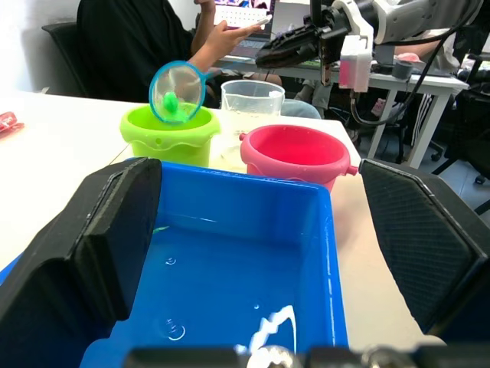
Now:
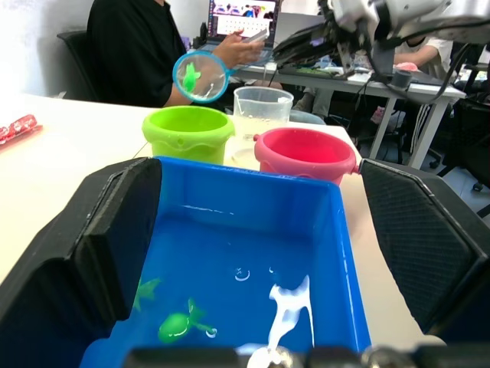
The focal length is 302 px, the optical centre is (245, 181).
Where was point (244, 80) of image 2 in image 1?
[242, 73]
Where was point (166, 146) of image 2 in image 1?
[144, 146]
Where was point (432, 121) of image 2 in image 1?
[433, 113]
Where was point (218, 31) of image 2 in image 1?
[214, 22]
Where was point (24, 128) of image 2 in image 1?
[3, 126]
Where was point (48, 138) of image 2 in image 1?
[28, 137]
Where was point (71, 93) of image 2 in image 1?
[58, 88]
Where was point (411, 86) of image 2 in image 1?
[412, 77]
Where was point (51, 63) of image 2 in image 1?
[38, 56]
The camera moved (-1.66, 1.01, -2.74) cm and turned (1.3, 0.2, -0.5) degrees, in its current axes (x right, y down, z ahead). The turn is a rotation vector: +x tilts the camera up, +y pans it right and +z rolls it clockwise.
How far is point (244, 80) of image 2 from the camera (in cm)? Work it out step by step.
Same point in image 1: (242, 73)
Lens distortion: small
Without the rotation = (242, 73) rotated by (-1.3, -0.2, 0.5) degrees = (242, 81)
Parallax in x = 242 - 244 = -2 px, too small to triangulate
Estimated depth ≈ 115.1 cm
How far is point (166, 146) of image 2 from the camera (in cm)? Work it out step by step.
Same point in image 1: (144, 146)
Lens distortion: small
Without the rotation = (144, 146) rotated by (-1.3, -0.2, 0.5) degrees = (143, 152)
Parallax in x = 143 - 166 = -23 px
Pixels from centre = 143 - 245 = -102 px
Depth = (focal length * move right - pixels from centre * move ahead) / parallax = (302 * (-1.66) - (-102) * (-2.74)) / (-23) = (-501.32 - 279.48) / (-23) = -780.8 / (-23) = 33.9 cm
